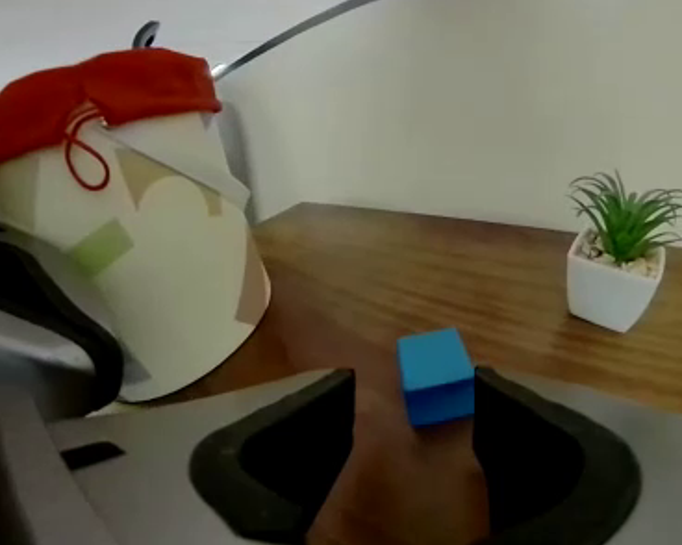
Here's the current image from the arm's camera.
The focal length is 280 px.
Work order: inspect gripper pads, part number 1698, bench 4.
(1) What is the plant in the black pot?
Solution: The pot is white, not black; it holds a spiky green plant.
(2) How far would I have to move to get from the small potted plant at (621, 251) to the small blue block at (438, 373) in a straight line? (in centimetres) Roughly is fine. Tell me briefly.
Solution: Straight line: 12cm.
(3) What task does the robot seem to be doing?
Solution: Picking up the blue block.
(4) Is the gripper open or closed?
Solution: The gripper is open.
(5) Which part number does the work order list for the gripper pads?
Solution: 1698
